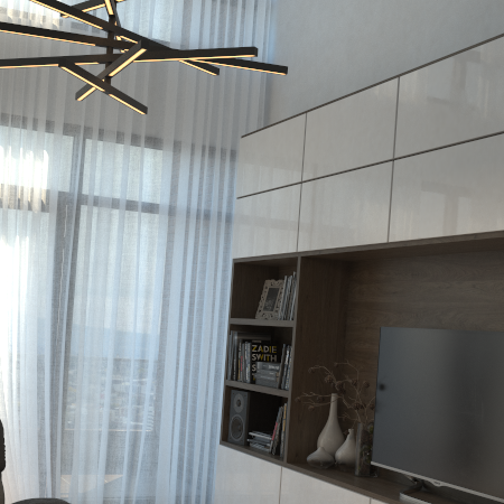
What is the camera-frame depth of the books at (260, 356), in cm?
611.2
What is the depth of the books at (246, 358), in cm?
635.0
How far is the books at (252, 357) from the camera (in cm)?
626.9
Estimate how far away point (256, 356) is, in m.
6.138
